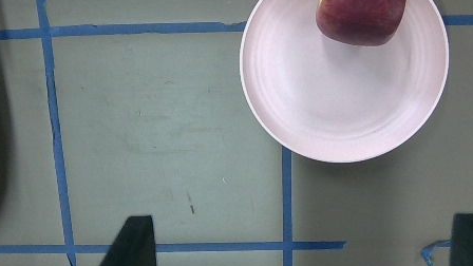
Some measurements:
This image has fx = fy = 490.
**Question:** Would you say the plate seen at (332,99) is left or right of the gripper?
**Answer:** right

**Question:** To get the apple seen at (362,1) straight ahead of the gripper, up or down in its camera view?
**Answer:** up

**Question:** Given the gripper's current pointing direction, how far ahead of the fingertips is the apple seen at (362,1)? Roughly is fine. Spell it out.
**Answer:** two hundred sixty-five millimetres

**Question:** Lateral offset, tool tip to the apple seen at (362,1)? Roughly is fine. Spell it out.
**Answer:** right: sixty-one millimetres

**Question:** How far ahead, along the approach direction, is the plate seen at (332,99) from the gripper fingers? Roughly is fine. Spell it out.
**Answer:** three hundred forty-one millimetres

